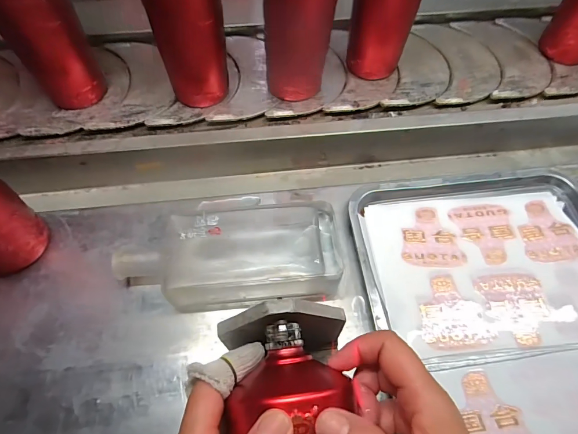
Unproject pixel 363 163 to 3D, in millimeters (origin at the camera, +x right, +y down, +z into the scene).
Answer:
(107, -76, 507)

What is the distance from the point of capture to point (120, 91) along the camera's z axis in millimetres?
506

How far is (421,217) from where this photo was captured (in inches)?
16.45

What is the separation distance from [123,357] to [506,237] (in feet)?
1.417

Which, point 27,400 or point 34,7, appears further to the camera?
point 34,7

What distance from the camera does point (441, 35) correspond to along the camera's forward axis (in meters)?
0.553

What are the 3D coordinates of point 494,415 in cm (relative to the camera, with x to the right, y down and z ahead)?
(18.4, 17.8, 31.6)

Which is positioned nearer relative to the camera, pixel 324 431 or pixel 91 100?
pixel 324 431

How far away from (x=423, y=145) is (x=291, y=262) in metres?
0.260

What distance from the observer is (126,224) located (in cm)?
42.8

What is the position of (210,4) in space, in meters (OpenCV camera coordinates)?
(-0.086, -0.233, 0.386)

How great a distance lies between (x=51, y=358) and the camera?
0.345m

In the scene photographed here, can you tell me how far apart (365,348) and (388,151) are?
1.042 ft

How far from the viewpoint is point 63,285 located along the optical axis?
1.263ft

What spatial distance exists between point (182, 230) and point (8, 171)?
252mm

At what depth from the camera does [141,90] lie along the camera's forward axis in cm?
51.4

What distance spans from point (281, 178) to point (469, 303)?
0.901 feet

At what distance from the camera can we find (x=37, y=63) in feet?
1.386

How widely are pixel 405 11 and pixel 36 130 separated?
19.50 inches

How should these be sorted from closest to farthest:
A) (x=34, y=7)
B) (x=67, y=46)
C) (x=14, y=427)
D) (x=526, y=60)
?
(x=14, y=427), (x=34, y=7), (x=67, y=46), (x=526, y=60)

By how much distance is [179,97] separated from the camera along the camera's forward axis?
0.476 metres

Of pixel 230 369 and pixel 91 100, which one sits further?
pixel 91 100

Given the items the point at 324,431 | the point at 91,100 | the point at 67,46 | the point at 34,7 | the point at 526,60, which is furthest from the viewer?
the point at 526,60
